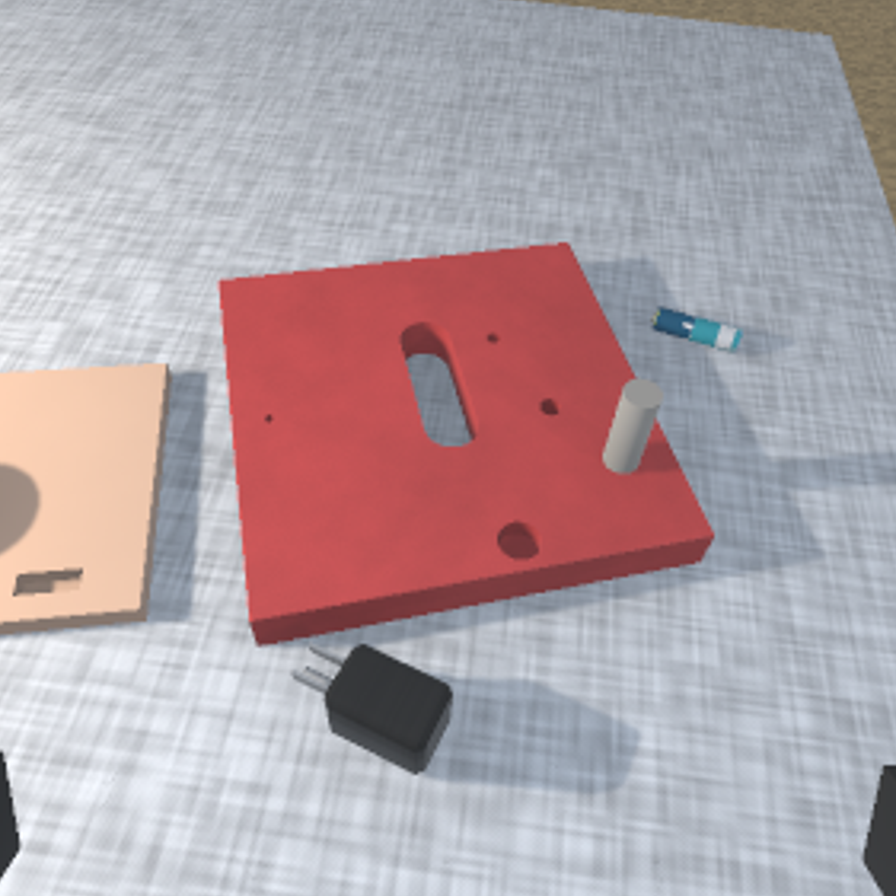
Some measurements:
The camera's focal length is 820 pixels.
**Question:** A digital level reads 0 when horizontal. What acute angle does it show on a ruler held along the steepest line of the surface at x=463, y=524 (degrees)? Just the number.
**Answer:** 0

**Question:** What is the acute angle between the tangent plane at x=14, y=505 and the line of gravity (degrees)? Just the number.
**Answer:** 90

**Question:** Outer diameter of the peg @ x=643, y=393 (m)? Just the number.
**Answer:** 0.017

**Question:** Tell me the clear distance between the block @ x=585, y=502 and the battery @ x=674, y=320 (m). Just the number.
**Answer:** 0.034

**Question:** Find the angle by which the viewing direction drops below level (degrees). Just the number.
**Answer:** 51

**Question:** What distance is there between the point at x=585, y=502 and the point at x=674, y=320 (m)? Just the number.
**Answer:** 0.154

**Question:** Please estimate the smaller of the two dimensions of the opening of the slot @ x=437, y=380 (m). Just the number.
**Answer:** 0.027

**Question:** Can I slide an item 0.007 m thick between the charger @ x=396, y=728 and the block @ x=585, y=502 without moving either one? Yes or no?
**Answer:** Yes.

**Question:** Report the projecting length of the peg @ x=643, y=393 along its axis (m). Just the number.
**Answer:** 0.047

